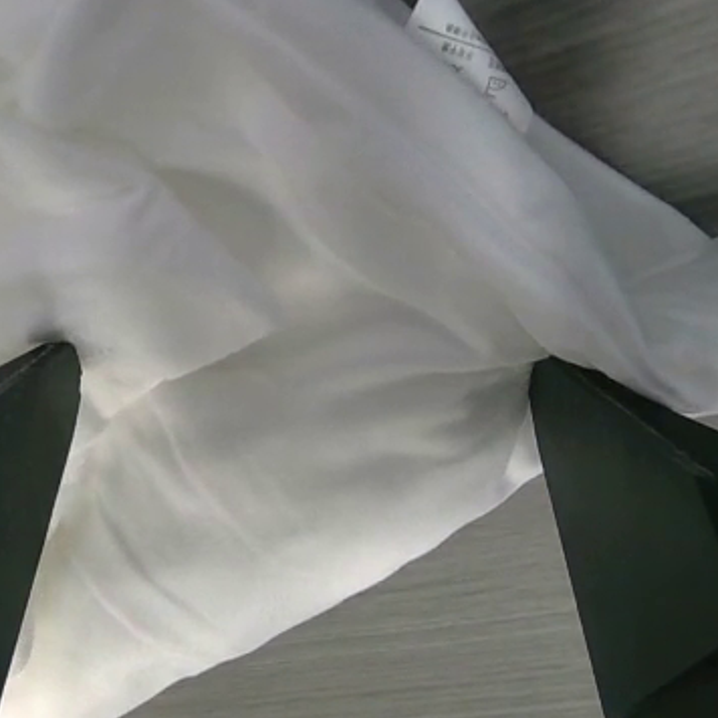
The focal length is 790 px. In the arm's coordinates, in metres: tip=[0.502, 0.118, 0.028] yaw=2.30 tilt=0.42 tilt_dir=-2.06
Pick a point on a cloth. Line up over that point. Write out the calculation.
Cloth: pixel (39, 59)
Going straight down, the gripper lands at: (298, 360)
Error right in the picture ~ -0.042 m
Error up in the picture ~ 0.055 m
Picture right, in the arm's axes = (cos(yaw), sin(yaw)) = (cos(2.30), sin(2.30)) = (-0.666, 0.746)
Picture up, in the arm's axes = (-sin(yaw), cos(yaw)) = (-0.746, -0.666)
Move = error right * picture right + error up * picture up = -0.042 * (-0.666, 0.746) + 0.055 * (-0.746, -0.666) = (-0.013, -0.068) m
New position = tip + move = (0.502, 0.118) + (-0.013, -0.068) = (0.489, 0.050) m
Length of the move = sqrt((-0.013)**2 + (-0.068)**2) = 0.069 m
Already lined up (within 0.02 m)? 0.069 >= 0.02, so no
